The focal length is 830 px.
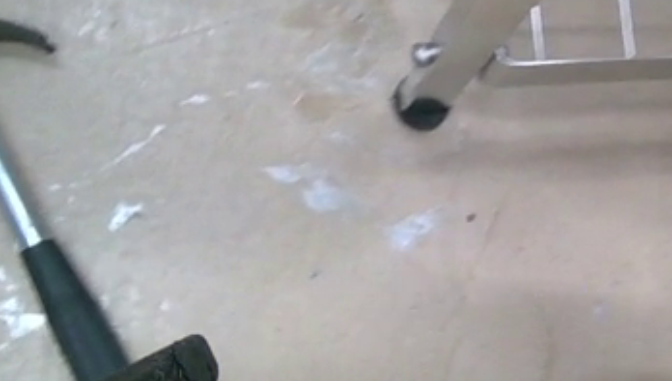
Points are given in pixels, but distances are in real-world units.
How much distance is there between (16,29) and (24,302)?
0.097 m

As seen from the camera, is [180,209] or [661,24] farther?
[661,24]

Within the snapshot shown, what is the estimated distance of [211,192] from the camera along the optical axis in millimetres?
334

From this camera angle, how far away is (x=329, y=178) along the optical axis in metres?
0.339

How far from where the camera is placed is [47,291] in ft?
1.027

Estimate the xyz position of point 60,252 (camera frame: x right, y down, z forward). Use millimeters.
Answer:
(-93, 22, 318)

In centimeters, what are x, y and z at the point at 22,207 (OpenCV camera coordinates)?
(-10.6, 0.6, 31.8)

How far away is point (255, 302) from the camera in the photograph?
0.329 meters

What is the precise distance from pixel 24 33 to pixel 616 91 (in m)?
0.235

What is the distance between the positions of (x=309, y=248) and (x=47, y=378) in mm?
101

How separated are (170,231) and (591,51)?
0.191 meters

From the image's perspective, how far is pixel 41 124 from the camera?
33.3cm

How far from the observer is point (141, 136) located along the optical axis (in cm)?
33.5

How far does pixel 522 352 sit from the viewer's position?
33.4 cm

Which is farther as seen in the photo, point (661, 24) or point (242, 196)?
point (661, 24)

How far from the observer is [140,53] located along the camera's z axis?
340mm

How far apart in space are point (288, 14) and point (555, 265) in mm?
150

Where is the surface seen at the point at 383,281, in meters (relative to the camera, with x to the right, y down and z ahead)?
(0.020, 0.036, 0.334)

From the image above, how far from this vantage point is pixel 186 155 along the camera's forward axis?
33.6cm
